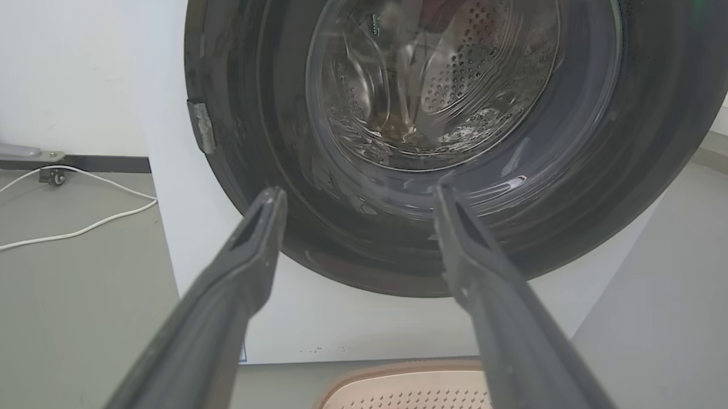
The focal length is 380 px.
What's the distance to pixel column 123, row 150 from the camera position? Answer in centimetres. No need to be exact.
102 cm
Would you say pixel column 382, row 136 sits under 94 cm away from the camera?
yes
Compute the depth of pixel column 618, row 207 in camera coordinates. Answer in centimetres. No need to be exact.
41 cm
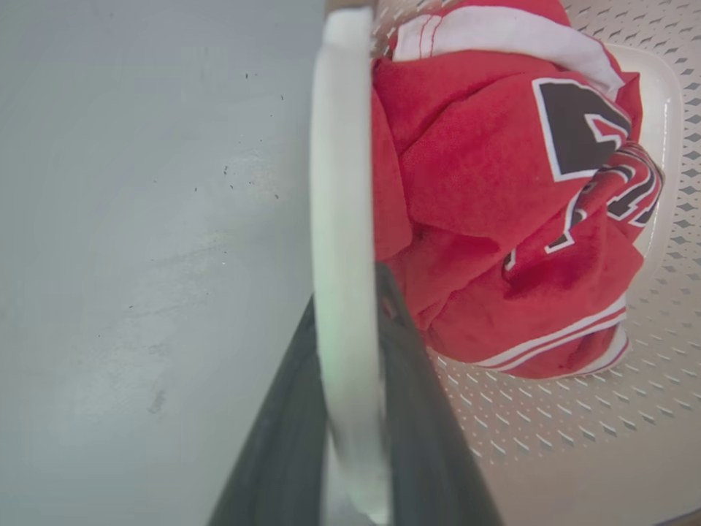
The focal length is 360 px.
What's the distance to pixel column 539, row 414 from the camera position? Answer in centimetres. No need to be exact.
22 cm
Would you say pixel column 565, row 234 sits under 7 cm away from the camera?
no
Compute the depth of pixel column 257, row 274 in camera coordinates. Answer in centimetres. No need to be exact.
24 cm
